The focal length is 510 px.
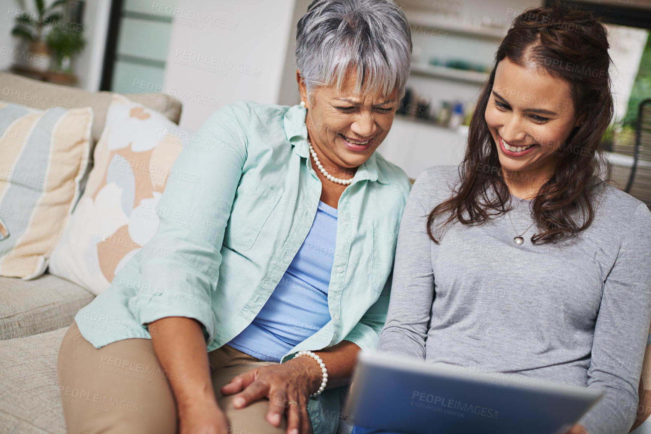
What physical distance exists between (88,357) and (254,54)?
3.37m

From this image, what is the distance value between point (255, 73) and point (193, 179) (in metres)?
3.05

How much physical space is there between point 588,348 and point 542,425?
0.33 meters

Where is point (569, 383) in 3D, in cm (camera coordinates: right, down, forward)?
(49, 33, 102)

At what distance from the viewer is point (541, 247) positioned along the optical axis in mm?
1084

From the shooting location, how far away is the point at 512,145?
3.63 ft

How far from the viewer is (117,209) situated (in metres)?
1.44

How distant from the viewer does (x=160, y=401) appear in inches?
34.5

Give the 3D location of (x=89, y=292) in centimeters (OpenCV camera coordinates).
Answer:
(-69, 22, 148)

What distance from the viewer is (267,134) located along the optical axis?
1193 millimetres

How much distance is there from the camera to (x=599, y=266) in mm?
1044

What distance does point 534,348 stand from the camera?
104 centimetres

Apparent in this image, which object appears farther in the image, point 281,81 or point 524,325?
point 281,81

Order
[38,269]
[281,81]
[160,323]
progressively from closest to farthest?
[160,323]
[38,269]
[281,81]

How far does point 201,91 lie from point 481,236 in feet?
11.5

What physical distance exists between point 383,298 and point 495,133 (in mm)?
489

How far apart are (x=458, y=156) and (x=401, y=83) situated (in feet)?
11.1

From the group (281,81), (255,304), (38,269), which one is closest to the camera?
(255,304)

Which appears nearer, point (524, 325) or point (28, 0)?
point (524, 325)

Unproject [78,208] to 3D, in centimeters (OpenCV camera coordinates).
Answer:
(-74, -3, 152)

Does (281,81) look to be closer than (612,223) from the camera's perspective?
No

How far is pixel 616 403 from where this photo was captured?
96 cm

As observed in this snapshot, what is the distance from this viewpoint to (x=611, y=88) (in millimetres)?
1124
